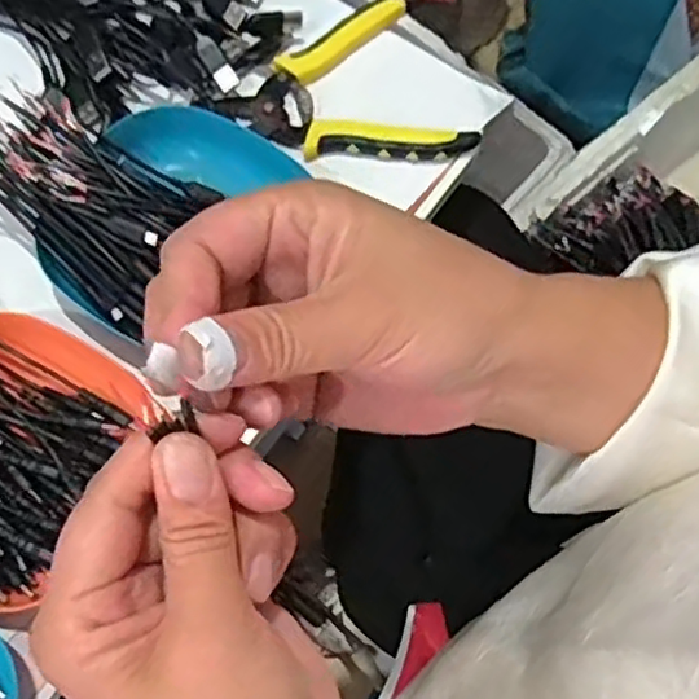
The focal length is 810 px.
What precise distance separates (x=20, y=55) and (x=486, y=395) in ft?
1.35

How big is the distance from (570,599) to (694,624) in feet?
0.21

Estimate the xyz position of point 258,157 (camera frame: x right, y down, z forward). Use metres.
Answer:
(-0.052, -0.105, 0.479)

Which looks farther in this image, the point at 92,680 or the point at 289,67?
the point at 289,67

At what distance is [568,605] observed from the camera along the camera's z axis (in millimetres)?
312

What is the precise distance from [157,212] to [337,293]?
242 mm

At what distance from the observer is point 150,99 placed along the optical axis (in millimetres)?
527

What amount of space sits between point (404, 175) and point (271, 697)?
36.3 cm

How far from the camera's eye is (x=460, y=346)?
0.804ft

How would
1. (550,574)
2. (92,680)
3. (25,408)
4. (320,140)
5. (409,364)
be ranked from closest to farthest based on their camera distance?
(92,680)
(409,364)
(550,574)
(25,408)
(320,140)

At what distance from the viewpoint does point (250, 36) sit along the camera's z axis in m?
0.54

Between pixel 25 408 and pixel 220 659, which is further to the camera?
pixel 25 408

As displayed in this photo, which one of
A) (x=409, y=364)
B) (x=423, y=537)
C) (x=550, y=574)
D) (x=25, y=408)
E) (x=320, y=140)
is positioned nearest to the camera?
(x=409, y=364)

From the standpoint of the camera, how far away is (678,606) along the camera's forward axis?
26.3cm

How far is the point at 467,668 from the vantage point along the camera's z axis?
335 mm

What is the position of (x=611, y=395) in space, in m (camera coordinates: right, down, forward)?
(0.091, 0.017, 0.285)

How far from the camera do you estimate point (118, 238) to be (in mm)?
435

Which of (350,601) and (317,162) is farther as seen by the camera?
(350,601)

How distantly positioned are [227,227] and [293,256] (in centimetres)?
2.3

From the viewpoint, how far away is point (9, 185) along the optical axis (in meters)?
0.45

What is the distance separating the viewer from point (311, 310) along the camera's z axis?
23.3 cm

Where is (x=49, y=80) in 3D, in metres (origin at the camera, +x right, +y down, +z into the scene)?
(-0.180, -0.157, 0.516)

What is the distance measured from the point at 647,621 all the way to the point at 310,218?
17.3cm
